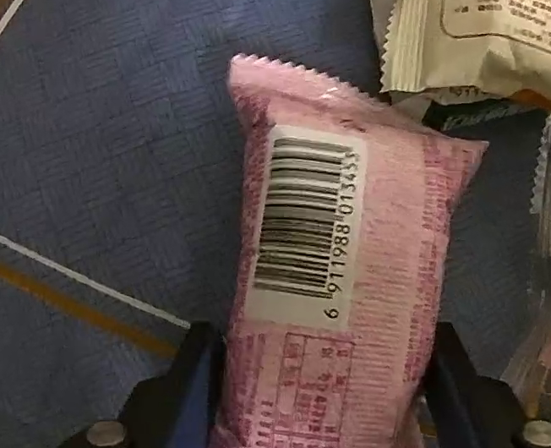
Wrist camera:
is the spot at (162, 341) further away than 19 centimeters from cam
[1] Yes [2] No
2
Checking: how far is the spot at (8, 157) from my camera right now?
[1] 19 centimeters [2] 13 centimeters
2
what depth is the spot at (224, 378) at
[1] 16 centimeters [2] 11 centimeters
2
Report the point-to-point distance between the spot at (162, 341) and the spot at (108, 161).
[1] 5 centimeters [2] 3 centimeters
1
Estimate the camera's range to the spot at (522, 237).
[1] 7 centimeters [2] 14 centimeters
2
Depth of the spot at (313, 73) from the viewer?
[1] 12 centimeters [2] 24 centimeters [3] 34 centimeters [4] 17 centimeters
1
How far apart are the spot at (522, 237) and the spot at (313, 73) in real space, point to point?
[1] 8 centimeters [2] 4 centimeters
1
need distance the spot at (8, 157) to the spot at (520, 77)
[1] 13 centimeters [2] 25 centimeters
1
